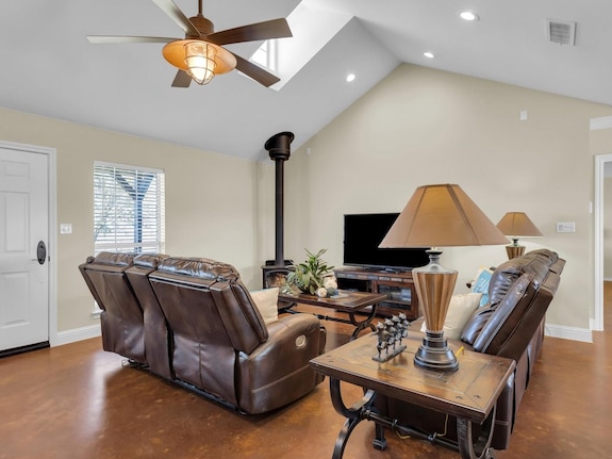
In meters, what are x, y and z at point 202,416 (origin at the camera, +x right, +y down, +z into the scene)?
(-0.68, 1.23, 2.35)

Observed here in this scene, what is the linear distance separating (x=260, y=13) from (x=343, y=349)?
3.30 metres

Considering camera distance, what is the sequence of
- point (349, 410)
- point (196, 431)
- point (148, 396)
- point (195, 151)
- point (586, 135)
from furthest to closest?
point (195, 151) → point (586, 135) → point (148, 396) → point (196, 431) → point (349, 410)

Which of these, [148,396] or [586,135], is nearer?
[148,396]

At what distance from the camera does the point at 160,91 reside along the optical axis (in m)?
4.01

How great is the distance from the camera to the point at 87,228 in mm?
4152

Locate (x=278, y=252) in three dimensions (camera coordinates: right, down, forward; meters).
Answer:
(-0.46, 0.39, 5.91)

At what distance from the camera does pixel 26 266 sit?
12.2 feet

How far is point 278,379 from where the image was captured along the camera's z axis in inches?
91.8

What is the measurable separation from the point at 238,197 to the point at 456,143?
3392mm

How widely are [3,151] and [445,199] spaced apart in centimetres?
418

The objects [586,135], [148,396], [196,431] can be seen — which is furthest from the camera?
[586,135]

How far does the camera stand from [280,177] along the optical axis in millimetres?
5881

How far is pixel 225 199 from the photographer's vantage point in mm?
5730

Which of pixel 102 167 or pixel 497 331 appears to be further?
pixel 102 167

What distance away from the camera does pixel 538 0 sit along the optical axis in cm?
253

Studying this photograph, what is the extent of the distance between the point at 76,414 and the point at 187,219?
10.3ft

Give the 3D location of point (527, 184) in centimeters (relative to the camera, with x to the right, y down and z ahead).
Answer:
(269, -54, 435)

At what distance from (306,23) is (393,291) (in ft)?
11.8

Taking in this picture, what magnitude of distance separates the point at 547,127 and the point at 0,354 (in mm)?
6352

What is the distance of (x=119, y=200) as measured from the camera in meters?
4.50

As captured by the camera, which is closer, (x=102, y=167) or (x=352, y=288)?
(x=102, y=167)

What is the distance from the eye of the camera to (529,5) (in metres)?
2.64
